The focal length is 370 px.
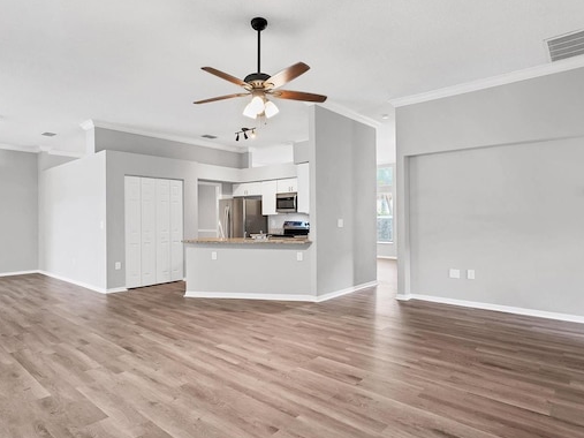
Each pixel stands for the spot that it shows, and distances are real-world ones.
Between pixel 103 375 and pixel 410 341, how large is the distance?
9.23ft

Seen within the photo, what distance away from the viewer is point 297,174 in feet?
24.7

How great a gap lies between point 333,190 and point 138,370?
3828 mm

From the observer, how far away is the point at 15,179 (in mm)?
8507

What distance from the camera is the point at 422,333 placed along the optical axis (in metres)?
4.00

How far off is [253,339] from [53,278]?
246 inches

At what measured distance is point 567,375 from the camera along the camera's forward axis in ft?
9.72

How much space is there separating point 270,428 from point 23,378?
2.08 metres

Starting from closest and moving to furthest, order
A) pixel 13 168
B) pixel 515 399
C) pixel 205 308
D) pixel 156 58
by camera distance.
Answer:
pixel 515 399 < pixel 156 58 < pixel 205 308 < pixel 13 168

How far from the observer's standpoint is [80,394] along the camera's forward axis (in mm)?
2596

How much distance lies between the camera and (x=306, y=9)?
311 cm

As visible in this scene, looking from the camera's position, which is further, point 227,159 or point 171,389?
point 227,159

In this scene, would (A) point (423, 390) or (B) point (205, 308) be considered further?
(B) point (205, 308)

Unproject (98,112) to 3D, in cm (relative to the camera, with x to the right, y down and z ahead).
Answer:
(-315, -173, 598)

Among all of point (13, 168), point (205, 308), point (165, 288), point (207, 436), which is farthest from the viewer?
point (13, 168)

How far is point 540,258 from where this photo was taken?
4.62 metres

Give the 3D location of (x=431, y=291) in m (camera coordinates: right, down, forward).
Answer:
(2.03, 1.05, 5.50)

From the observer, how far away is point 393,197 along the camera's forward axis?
1134 centimetres

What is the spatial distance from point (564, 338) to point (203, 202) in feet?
22.5

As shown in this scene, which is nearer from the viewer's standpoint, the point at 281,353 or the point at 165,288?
the point at 281,353

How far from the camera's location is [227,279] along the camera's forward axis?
5758 mm

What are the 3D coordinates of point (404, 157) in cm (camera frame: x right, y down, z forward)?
(167, -91, 558)

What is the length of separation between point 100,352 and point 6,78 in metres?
3.58
